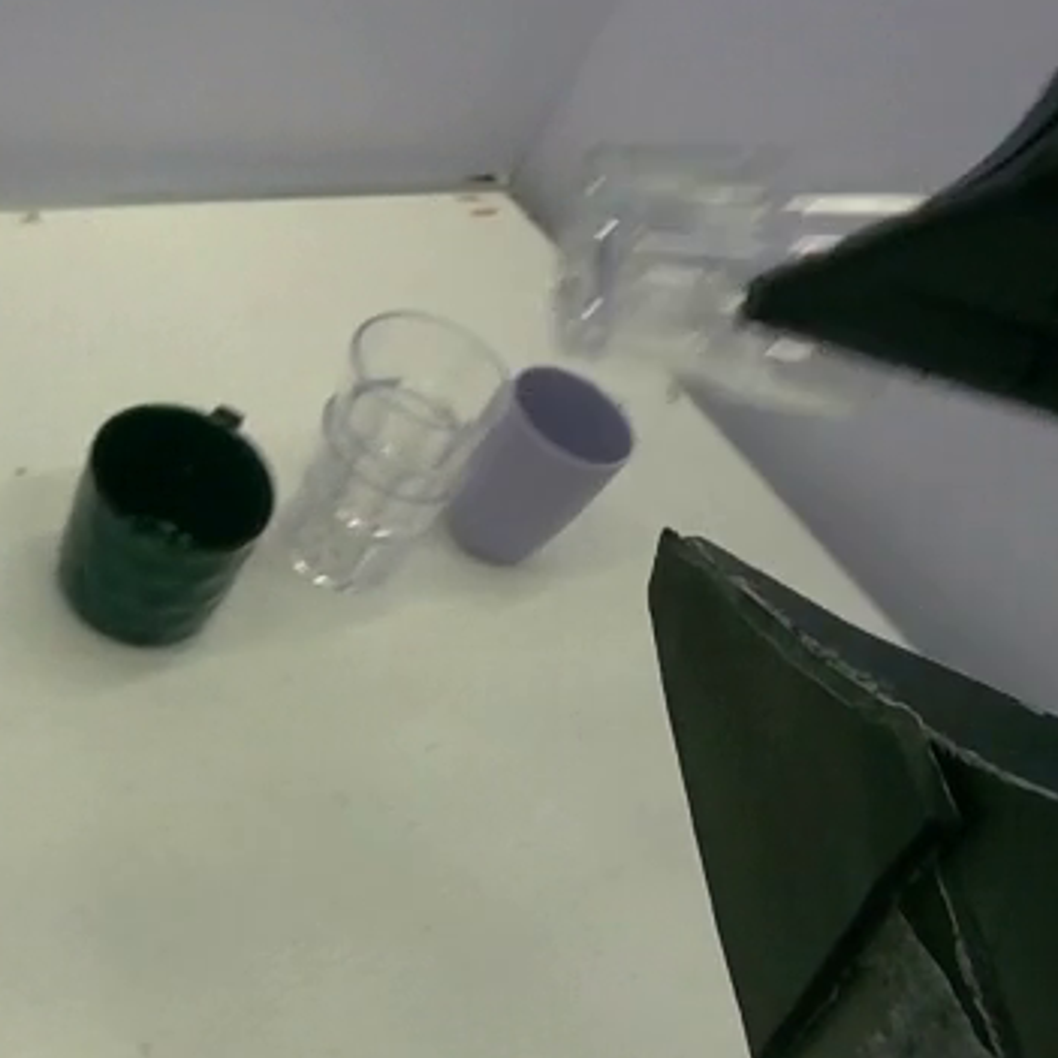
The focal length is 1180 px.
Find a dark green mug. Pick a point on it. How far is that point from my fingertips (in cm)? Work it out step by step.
Where the fingertips would meet: at (294, 619), depth ≈ 14.8 cm
Dark green mug: at (176, 489), depth ≈ 59.1 cm
Forward = object depth − fingertip depth = 59.1 − 14.8 = 44.3 cm
Right of the fingertips ≈ -8.4 cm
Down from the fingertips ≈ 0.8 cm
Straight-line distance = √(forward² + right² + down²) = √(44.3² + (-8.4)² + 0.8²) = 45.1 cm
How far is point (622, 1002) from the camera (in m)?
0.532
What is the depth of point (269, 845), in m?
0.519
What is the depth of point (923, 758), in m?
0.079
